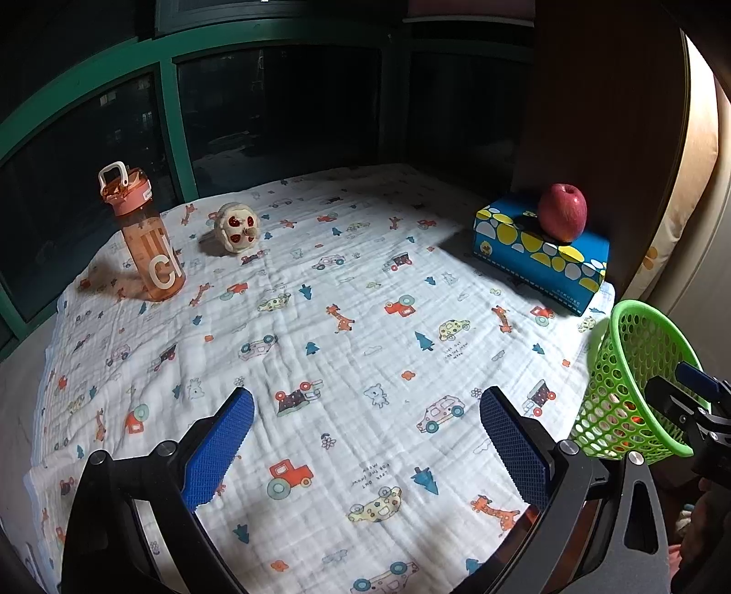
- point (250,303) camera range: 37 cm
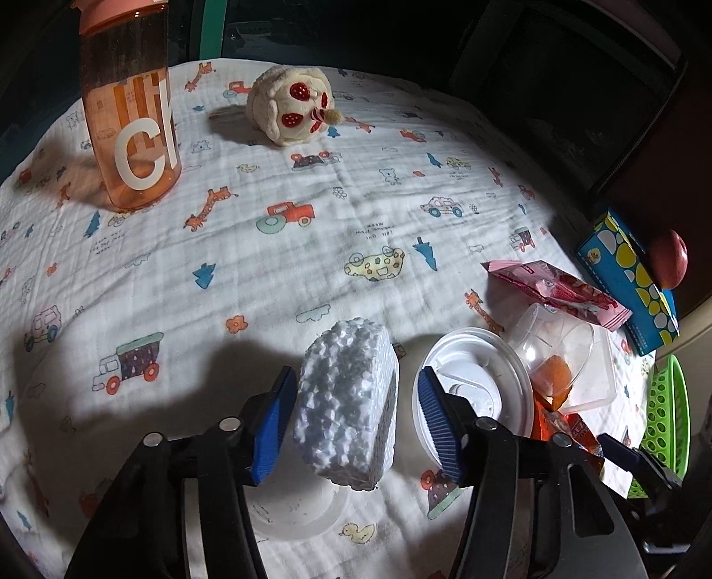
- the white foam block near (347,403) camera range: 8 cm
